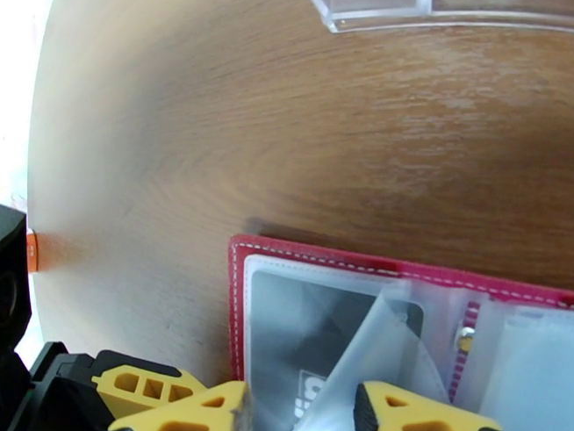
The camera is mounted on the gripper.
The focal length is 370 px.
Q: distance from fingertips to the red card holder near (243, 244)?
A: about 5.6 cm
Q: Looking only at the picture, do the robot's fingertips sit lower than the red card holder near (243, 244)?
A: yes
